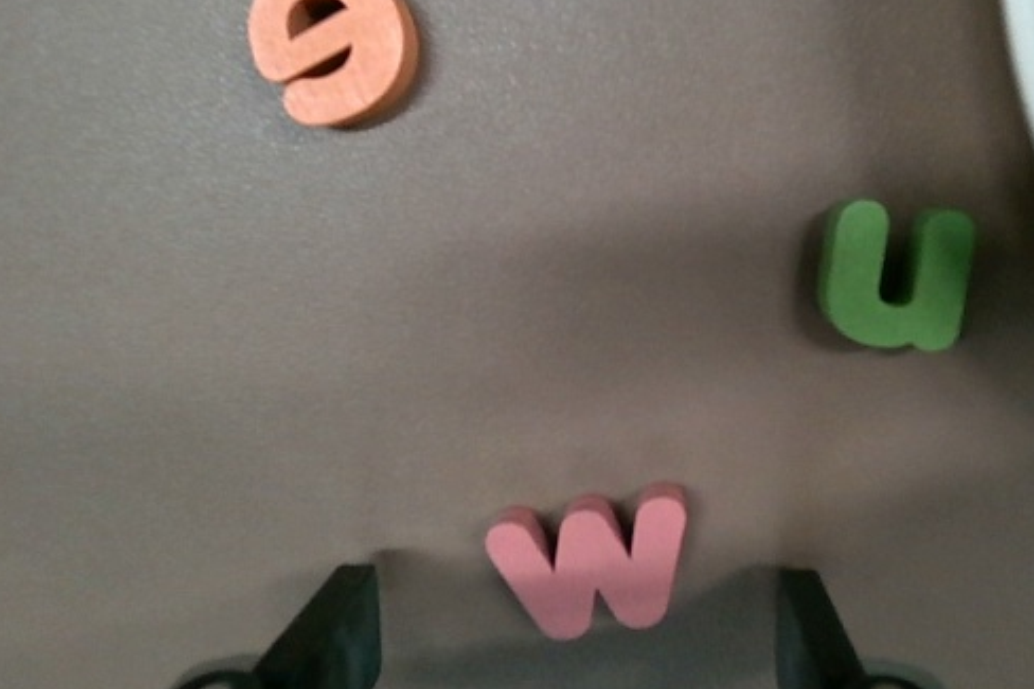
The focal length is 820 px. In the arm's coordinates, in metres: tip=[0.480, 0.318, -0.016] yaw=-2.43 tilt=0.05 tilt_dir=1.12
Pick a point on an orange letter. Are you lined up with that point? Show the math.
Orange letter: pixel (329, 28)
Going straight down, the gripper lands at: (585, 600)
Gap right in the picture: about -0.036 m
Gap up in the picture: about 0.108 m
Picture right, in the arm's axes = (cos(yaw), sin(yaw)) = (cos(-2.43), sin(-2.43)) = (-0.757, -0.653)
Picture up, in the arm's axes = (-sin(yaw), cos(yaw)) = (0.653, -0.757)
Move = gap right * picture right + gap up * picture up = -0.036 * (-0.757, -0.653) + 0.108 * (0.653, -0.757) = (0.098, -0.058) m
New position = tip + move = (0.480, 0.318) + (0.098, -0.058) = (0.578, 0.260) m
Length of the move = sqrt(0.098^2 + (-0.058)^2) = 0.114 m
Lined up (within 0.02 m)? 0.114 >= 0.02, so no
